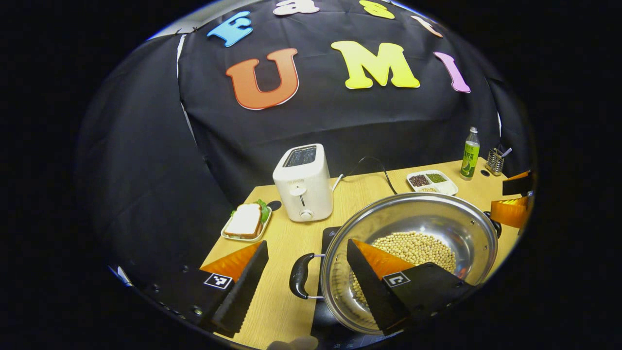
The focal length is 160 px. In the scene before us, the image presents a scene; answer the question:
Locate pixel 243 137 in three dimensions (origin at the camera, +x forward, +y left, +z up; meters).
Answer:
(0.564, 0.264, 0.184)

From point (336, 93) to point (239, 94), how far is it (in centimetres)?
37.1

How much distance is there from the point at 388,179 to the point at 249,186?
0.574 meters

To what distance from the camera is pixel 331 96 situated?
1.575ft

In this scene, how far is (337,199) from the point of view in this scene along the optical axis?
0.440 m

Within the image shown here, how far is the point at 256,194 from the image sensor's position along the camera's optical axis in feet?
1.754

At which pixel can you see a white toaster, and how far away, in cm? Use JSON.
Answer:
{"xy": [303, 182], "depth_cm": 31.0}

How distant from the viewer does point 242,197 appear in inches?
27.59

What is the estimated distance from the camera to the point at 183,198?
1.588 feet

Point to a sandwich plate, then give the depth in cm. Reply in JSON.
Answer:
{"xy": [245, 222], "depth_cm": 34.1}

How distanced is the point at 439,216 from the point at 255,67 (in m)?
0.749

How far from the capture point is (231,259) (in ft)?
0.312

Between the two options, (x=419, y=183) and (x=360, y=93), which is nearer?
(x=419, y=183)

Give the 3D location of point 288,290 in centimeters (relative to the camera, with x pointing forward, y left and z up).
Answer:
(19.9, 3.6, -22.2)

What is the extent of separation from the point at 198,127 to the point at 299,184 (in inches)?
23.70

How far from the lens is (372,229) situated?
225 mm

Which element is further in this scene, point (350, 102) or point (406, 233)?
point (350, 102)

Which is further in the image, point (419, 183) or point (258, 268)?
point (419, 183)

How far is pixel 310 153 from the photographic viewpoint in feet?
1.300
